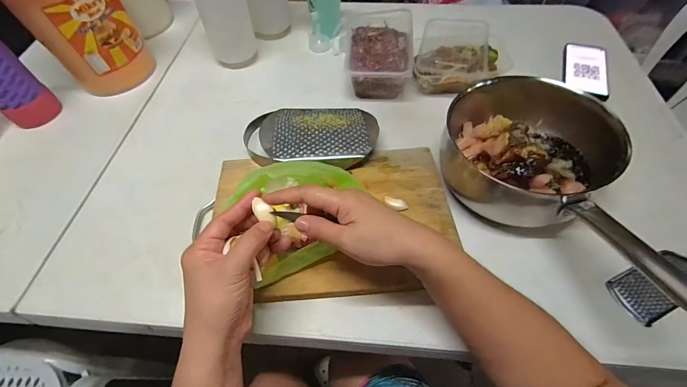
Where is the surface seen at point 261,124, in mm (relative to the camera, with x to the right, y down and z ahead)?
(-128, -107, 517)

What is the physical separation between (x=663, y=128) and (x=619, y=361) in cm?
41.4

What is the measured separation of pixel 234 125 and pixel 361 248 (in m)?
0.394

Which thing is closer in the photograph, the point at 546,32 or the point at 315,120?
the point at 315,120

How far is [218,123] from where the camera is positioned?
0.577 metres

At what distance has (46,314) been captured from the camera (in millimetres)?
384

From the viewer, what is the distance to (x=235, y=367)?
292 millimetres

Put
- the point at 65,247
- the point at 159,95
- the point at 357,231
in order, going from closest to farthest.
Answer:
the point at 357,231, the point at 65,247, the point at 159,95

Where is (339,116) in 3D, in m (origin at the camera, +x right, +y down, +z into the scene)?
(-0.007, -0.123, 0.530)

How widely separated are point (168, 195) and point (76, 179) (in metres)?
0.148

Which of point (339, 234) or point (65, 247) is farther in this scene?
point (65, 247)

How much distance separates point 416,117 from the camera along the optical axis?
1.872 ft

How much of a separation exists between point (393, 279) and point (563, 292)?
0.664ft

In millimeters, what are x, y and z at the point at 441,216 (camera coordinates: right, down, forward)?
(128, 30, 430)

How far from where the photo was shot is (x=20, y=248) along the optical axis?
1.485 feet

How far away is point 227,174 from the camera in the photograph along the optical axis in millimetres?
486

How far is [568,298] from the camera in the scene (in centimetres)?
38.5

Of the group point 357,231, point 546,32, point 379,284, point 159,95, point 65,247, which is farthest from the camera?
point 546,32

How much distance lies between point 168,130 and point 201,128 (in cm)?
5.3

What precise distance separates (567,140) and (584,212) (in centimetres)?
17.9

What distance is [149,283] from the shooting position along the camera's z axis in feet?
1.373

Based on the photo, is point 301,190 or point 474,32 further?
point 474,32

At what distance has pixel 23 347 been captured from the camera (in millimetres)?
640
